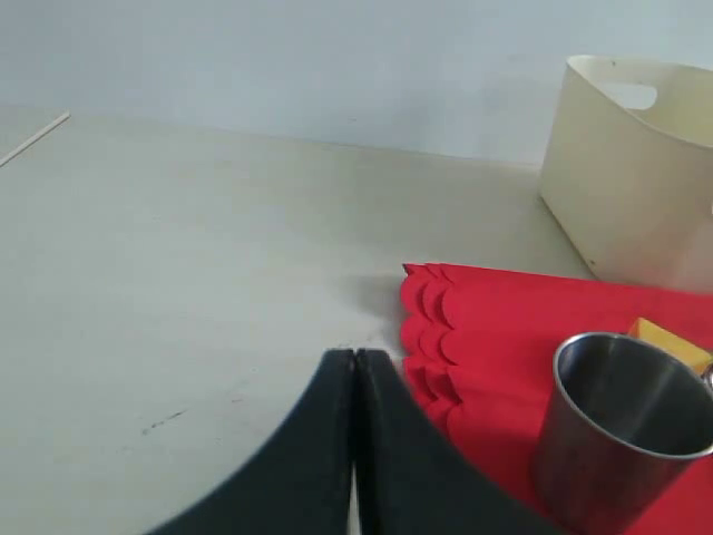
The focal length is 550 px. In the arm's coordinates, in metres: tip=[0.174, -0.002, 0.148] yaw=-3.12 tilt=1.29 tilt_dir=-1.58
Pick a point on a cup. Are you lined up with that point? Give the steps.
Cup: pixel (623, 425)
Spot straight below the gripper: below the picture
Error right in the picture ≈ 0.140 m
Error up in the picture ≈ 0.086 m
Picture right, in the arm's axes = (cos(yaw), sin(yaw)) = (cos(-3.12), sin(-3.12)) = (-1.000, -0.022)
Picture up, in the arm's axes = (-sin(yaw), cos(yaw)) = (0.022, -1.000)
Move = error right × picture right + error up × picture up = 0.140 × (-1.000, -0.022) + 0.086 × (0.022, -1.000) = (-0.138, -0.089) m
Target = tip + move = (0.174, -0.002) + (-0.138, -0.089) = (0.036, -0.091) m
Distance to move = √((-0.138)² + (-0.089)²) = 0.164 m
Lined up (within 0.02 m)? 0.164 ≥ 0.02, so no
